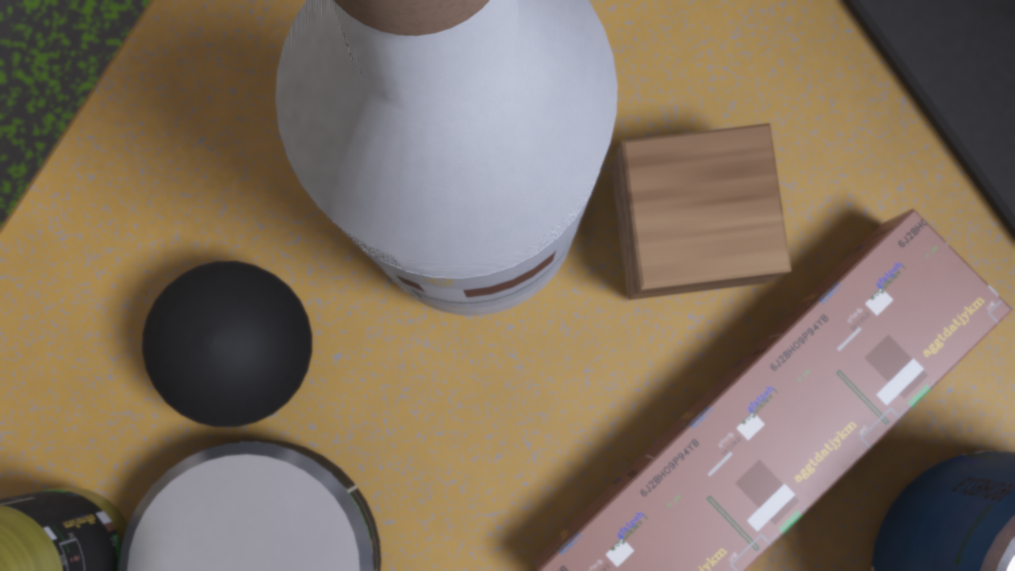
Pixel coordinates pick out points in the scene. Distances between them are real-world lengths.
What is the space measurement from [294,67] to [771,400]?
0.730ft

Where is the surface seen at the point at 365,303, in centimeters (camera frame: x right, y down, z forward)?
(-5.2, 0.6, 46.9)

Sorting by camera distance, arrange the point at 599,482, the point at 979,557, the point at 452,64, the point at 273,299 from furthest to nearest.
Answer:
1. the point at 599,482
2. the point at 273,299
3. the point at 979,557
4. the point at 452,64

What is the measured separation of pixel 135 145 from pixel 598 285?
6.99 inches

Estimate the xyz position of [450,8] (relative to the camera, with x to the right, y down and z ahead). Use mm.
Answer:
(-8, -38, 179)

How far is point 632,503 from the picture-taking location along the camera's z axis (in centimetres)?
42.6

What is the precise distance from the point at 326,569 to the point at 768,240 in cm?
18.1

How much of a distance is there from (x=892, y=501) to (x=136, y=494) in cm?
27.1

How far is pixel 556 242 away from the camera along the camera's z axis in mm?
329

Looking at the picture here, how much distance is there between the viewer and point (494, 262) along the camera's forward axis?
0.974ft

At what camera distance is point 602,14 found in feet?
1.57

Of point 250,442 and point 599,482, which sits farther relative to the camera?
point 599,482

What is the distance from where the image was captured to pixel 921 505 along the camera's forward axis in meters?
0.43

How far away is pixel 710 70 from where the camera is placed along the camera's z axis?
47.6 centimetres

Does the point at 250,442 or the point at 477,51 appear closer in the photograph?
the point at 477,51

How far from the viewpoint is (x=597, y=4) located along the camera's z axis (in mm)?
479

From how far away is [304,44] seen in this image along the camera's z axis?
266 millimetres
